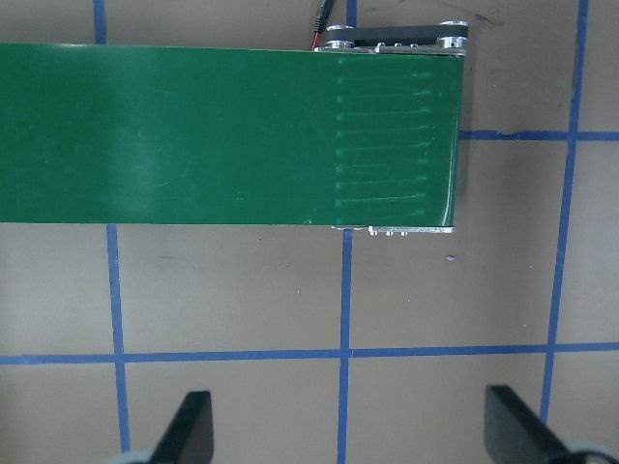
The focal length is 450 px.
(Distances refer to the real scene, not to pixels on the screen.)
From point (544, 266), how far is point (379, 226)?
21.9 cm

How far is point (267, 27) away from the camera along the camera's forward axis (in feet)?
1.421

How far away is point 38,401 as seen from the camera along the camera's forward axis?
48.4 centimetres

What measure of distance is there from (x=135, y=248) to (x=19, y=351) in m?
0.169

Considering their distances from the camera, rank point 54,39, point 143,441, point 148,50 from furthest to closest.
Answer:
point 143,441 > point 54,39 > point 148,50

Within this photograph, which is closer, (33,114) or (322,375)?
(33,114)

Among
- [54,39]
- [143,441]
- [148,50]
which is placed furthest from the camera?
[143,441]

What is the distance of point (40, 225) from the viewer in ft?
1.482

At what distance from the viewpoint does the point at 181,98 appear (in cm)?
37.7

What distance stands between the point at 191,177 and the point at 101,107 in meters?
0.092

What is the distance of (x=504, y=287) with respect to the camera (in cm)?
49.6

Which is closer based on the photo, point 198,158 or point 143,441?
point 198,158

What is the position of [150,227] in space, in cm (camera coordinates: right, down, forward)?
(-16.7, -0.4, 45.9)

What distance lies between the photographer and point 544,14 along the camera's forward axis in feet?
1.471

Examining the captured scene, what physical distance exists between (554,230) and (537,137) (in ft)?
0.339

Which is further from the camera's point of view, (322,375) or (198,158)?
(322,375)

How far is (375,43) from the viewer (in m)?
0.396

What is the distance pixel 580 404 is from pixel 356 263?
32.4 centimetres

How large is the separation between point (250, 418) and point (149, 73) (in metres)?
0.371

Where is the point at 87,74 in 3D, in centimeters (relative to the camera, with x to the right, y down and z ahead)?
(-18.7, -13.0, 36.9)

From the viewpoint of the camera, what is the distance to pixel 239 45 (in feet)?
1.424

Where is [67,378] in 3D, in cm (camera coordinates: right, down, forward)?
(-26.6, 15.9, 48.1)

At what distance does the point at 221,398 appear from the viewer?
49.7cm
